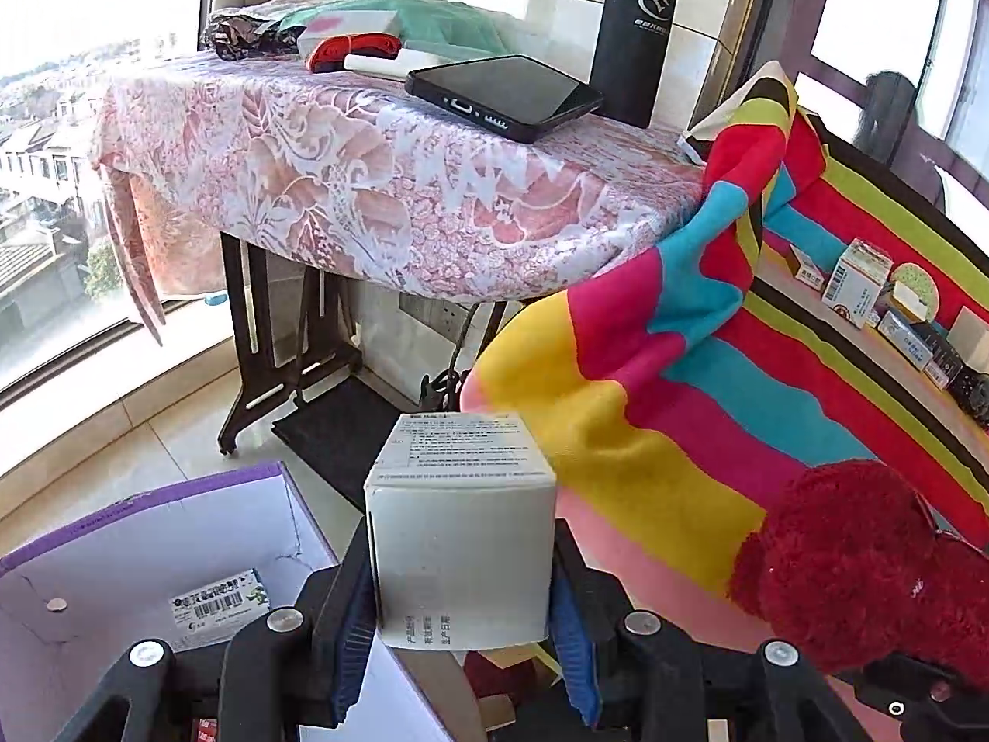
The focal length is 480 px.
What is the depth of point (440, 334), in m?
0.897
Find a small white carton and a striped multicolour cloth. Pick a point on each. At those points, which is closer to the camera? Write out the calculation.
Small white carton: at (458, 489), depth ~ 9.3 cm
Striped multicolour cloth: at (677, 387), depth ~ 19.0 cm
Comparison: 9.3 < 19.0
Closer: small white carton
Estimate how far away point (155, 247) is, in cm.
67.5
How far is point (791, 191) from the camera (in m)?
0.407
